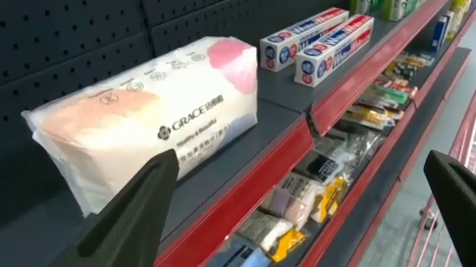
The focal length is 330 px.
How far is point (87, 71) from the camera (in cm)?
49.4
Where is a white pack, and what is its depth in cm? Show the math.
Pixel: (178, 104)
Opposite edges: (56, 164), (256, 82)
Size in pixels = √((256 - 56)² + (164 - 82)²) = 216 px
True size ≈ 20.0 cm
Depth = focal length × true size / size in pixels = 330 × 20.0 / 216 = 30.6 cm
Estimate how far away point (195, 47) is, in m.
0.34
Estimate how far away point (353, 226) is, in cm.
126.9
